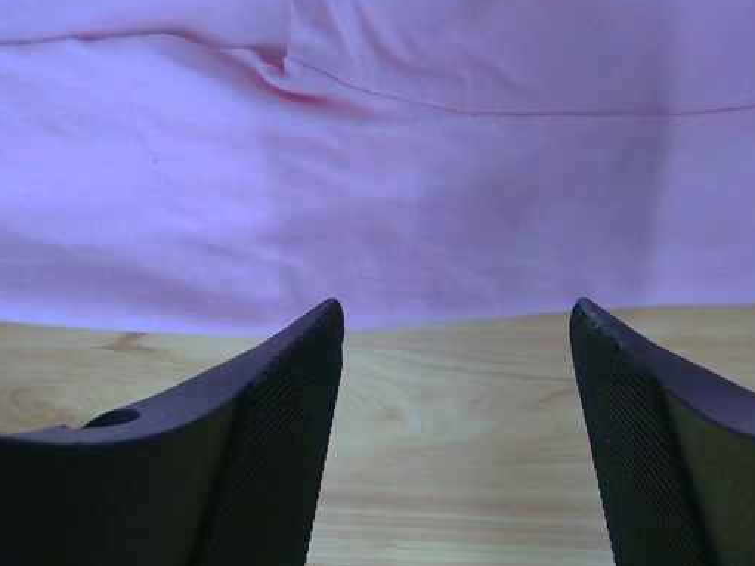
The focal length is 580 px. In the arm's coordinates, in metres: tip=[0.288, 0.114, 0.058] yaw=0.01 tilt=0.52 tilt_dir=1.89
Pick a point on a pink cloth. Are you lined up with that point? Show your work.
Pink cloth: at (197, 183)
Where the gripper would land: (480, 258)
Offset right in the image ≈ -0.097 m
Offset up in the image ≈ 0.021 m
Image right, in the arm's axes = (cos(yaw), sin(yaw)) = (cos(0.01), sin(0.01)) = (1.000, 0.010)
Image up, in the arm's axes = (-sin(yaw), cos(yaw)) = (-0.010, 1.000)
Move = offset right · image right + offset up · image up = -0.097 · (1.000, 0.010) + 0.021 · (-0.010, 1.000) = (-0.097, 0.020) m
New position = tip + move = (0.288, 0.114) + (-0.097, 0.020) = (0.191, 0.134) m
Length of the move = √((-0.097)² + 0.020²) = 0.099 m
Lined up (within 0.02 m)? 0.099 ≥ 0.02, so no
